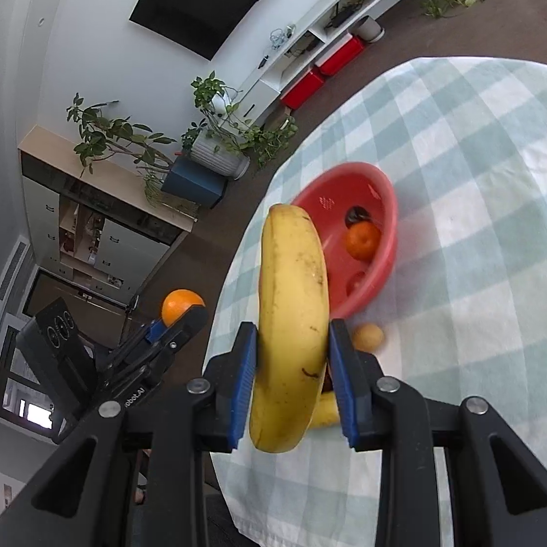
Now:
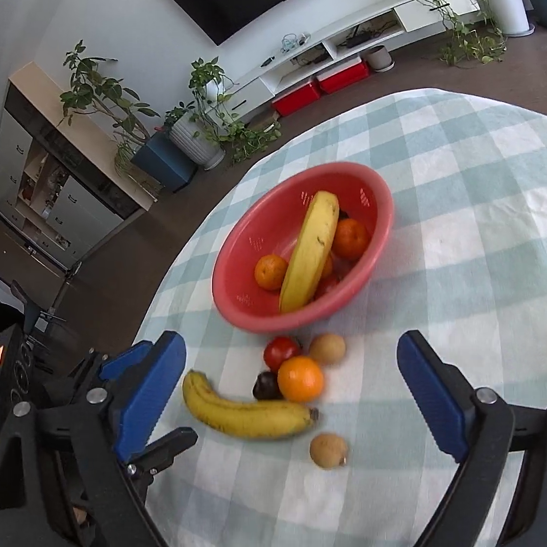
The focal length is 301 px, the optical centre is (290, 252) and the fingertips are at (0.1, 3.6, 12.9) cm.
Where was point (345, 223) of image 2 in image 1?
[351, 228]
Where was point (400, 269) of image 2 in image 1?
[420, 251]
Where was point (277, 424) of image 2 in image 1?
[333, 412]
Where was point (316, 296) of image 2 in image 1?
[348, 292]
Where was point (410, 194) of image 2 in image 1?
[418, 176]
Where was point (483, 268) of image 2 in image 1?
[492, 238]
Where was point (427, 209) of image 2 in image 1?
[434, 188]
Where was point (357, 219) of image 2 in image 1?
[368, 216]
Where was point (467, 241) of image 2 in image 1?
[474, 213]
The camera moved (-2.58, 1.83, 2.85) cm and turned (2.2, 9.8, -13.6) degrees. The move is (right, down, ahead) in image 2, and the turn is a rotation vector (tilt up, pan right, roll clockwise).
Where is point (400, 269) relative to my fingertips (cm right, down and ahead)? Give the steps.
Same point in image 1: (420, 251)
Lens distortion: small
Corrected for the turn = (420, 251) rotated by (-2.2, -9.8, 13.6) degrees = (359, 285)
Shift in x = 359 - 400 = -41 px
Pixels from centre = 359 - 290 = 69 px
Depth = (focal length × move right - pixels from centre × move ahead) / shift = (301 × (-2.58) - 69 × 2.85) / (-41) = (-776.58 - 196.65) / (-41) = -973.23 / (-41) = 23.7 cm
Right of the camera ≈ 9.2 cm
Down from the camera ≈ 1.4 cm
Offset = (right, down, depth) - fingertips = (9.2, 1.4, 23.7) - (0.1, 3.6, 12.9) = (9.1, -2.2, 10.8) cm
Would closing now pinch that exact spot? no
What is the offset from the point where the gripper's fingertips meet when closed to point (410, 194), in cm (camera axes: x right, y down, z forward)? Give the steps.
Same point in image 1: (418, 176)
Lens distortion: too large to triangulate
Depth by eye ≈ 28.9 cm
Right of the camera ≈ 12.4 cm
Down from the camera ≈ -6.0 cm
Offset = (right, down, depth) - fingertips = (12.4, -6.0, 28.9) - (0.1, 3.6, 12.9) = (12.3, -9.6, 16.0) cm
Would closing now pinch that exact spot? no
